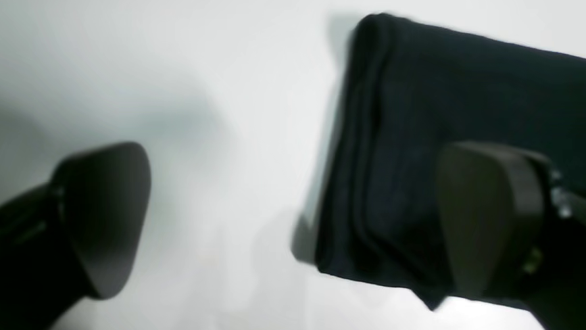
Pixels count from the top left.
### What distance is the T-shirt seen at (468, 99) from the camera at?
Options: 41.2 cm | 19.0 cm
19.0 cm

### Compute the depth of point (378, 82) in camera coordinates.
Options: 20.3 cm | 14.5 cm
20.3 cm

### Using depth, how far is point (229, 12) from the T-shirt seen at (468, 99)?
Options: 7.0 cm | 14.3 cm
14.3 cm

